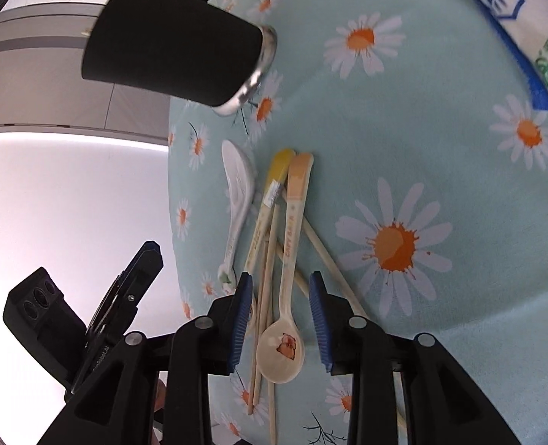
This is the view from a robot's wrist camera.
Prompt: Quick one: depth of the spot at pixel (x=412, y=308)? Answer in a sentence.
Response: The camera is 9.3 centimeters from the spot at pixel (x=412, y=308).

Prompt: Report the depth value at the spot at pixel (x=101, y=339). Tell me briefly.
Response: Looks like 10.8 centimeters.

Prompt: Length of the straight line joining the spot at pixel (x=258, y=410) and the spot at pixel (x=286, y=63)? Answer in a sentence.
Response: I'd say 32.5 centimeters.

Prompt: Give me the range from the camera to the spot at pixel (x=376, y=99). Tell me briefly.
Response: 10.8 centimeters.

Prompt: Which object has the greater depth, the spot at pixel (x=92, y=163) or the spot at pixel (x=170, y=147)? Answer in a sentence.
Response: The more distant is the spot at pixel (x=92, y=163).

Prompt: Depth to the spot at pixel (x=258, y=410), please. Answer in a sentence.
Response: The spot at pixel (x=258, y=410) sits about 17.8 centimeters away.

